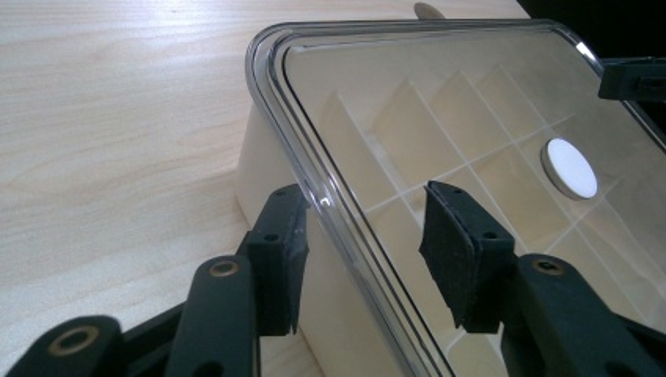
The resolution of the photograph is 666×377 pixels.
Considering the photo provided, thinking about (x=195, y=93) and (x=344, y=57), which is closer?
(x=344, y=57)

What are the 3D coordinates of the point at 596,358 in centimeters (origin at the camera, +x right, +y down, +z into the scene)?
(3.6, 2.3, 4.6)

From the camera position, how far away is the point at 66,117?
0.162 m

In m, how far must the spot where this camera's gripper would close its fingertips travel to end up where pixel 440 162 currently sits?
0.117

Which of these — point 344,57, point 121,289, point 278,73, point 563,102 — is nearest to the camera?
point 278,73

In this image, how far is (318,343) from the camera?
0.140 m

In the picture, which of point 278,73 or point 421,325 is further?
point 278,73

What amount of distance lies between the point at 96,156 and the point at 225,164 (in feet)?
0.194

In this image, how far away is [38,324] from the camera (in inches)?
4.93

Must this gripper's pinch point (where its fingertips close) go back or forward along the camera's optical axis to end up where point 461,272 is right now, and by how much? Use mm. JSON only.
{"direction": "back", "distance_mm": 36}

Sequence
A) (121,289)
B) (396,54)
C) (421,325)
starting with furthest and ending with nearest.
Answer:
1. (396,54)
2. (121,289)
3. (421,325)

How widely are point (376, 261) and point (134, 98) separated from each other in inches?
6.52

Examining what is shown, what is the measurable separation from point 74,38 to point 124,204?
0.335 ft

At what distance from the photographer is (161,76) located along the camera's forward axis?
0.636 feet

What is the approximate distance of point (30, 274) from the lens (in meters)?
0.131

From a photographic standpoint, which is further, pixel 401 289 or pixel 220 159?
pixel 220 159

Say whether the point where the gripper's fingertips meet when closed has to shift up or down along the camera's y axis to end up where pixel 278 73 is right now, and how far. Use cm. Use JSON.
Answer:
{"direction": "up", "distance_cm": 4.5}

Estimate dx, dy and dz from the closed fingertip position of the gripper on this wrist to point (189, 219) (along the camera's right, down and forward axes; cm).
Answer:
(-7.9, 0.7, 5.1)

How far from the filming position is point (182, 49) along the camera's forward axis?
209mm

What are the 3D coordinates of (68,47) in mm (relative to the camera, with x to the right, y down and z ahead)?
(-140, -74, 178)

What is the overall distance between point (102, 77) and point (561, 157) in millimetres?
249

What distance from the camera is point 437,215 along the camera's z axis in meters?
0.090

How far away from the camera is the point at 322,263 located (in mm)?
109

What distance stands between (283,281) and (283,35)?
0.096 metres

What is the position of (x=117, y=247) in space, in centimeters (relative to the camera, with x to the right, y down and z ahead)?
(-9.4, 2.5, 14.7)

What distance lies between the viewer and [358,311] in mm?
97
